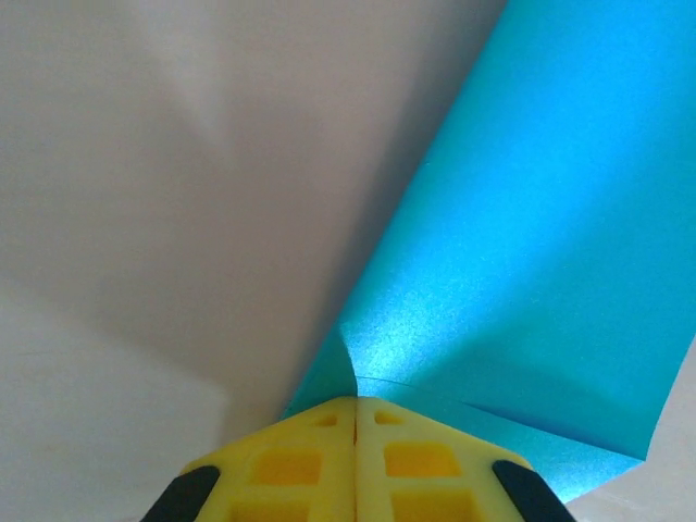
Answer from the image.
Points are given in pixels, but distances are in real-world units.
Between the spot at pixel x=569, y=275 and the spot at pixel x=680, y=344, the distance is 4.4 cm.
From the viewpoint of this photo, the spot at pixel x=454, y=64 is 8.2 cm away.
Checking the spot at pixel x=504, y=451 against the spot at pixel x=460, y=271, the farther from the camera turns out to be the spot at pixel x=460, y=271.
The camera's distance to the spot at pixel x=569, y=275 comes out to 9.8 cm.
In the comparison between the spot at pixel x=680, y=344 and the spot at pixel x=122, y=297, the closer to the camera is the spot at pixel x=122, y=297.
